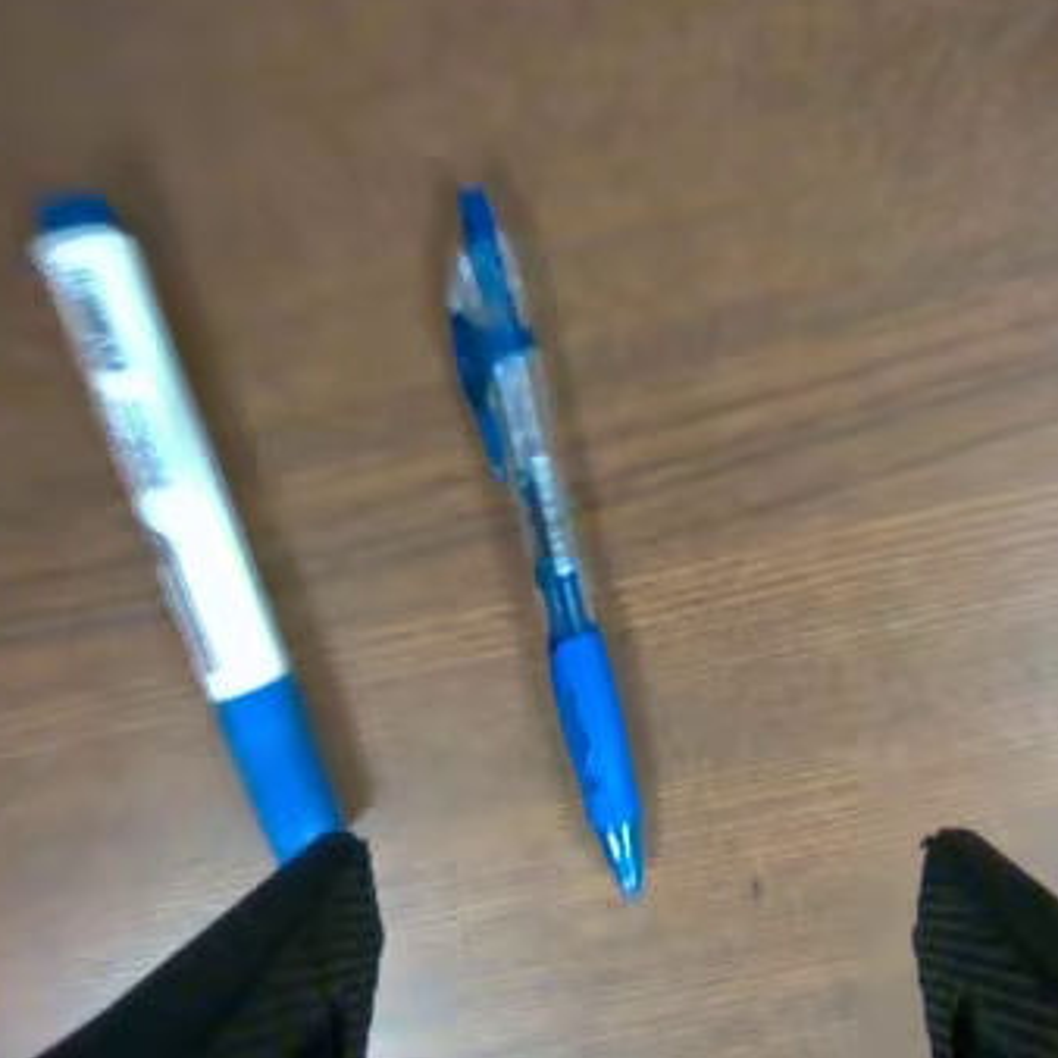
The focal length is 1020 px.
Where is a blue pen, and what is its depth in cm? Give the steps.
Location: (502, 377)
Edge pixels: (460, 213), (631, 896)
Apparent size = √((631 − 460)² + (896 − 213)²) = 704 px
Real size ≈ 14.1 cm
Distance = focal length × real size / apparent size = 1020 × 14.1 / 704 = 20.4 cm
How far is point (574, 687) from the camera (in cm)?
20.1
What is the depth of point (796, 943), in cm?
21.7
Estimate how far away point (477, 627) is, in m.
0.211
